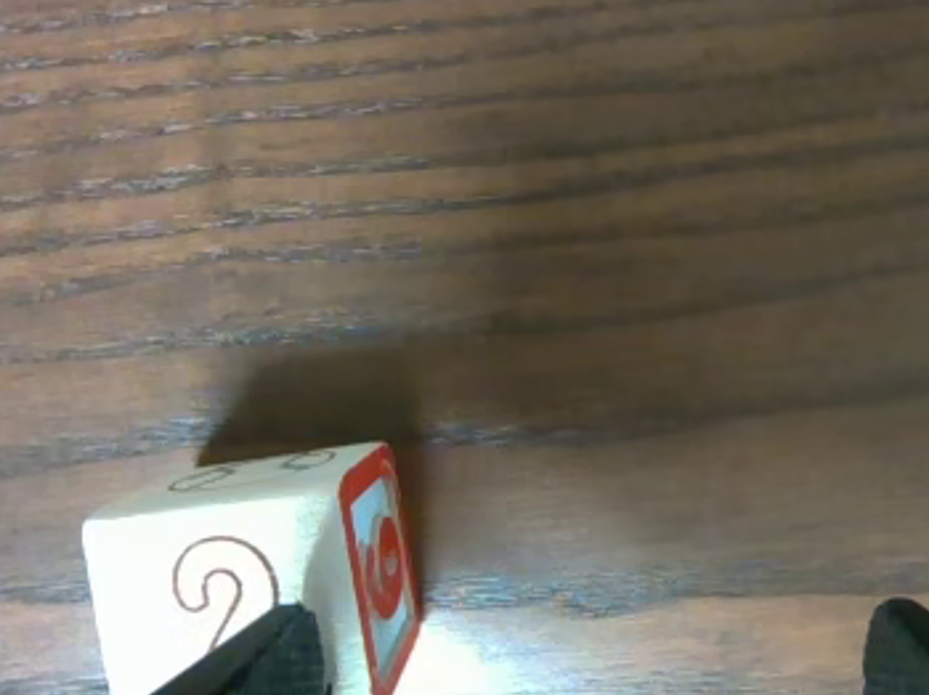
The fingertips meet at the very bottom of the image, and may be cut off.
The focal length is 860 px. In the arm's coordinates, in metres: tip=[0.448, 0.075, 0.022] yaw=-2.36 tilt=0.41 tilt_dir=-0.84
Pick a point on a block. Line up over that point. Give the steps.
Block: pixel (253, 534)
Spot straight below the gripper: (578, 584)
Error right in the picture ≈ -0.038 m
Error up in the picture ≈ 0.013 m
Picture right, in the arm's axes = (cos(yaw), sin(yaw)) = (cos(-2.36), sin(-2.36)) = (-0.710, -0.704)
Picture up, in the arm's axes = (-sin(yaw), cos(yaw)) = (0.704, -0.710)
Move = error right * picture right + error up * picture up = -0.038 * (-0.710, -0.704) + 0.013 * (0.704, -0.710) = (0.036, 0.018) m
Target = tip + move = (0.448, 0.075) + (0.036, 0.018) = (0.484, 0.093) m
Distance to move = sqrt(0.036^2 + 0.018^2) = 0.040 m
Already lined up (within 0.02 m)? 0.040 >= 0.02, so no
